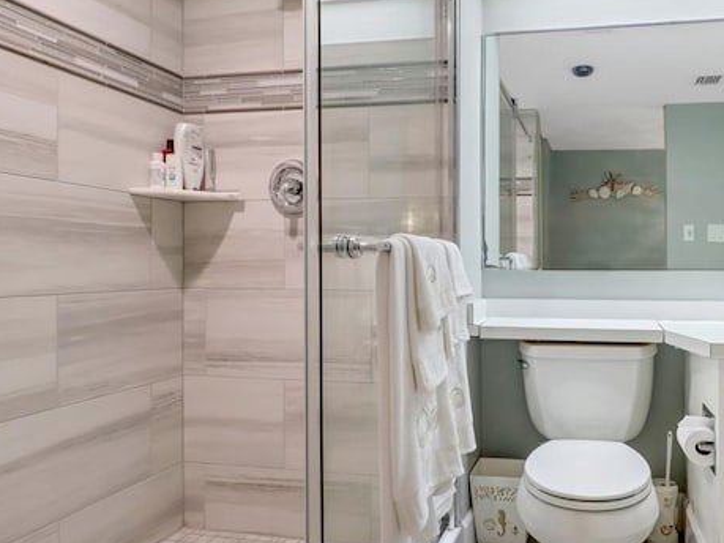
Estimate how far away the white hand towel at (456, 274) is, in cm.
173.6
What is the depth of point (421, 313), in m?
1.374
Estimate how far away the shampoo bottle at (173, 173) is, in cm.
234.4
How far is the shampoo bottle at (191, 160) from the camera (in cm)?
239.5
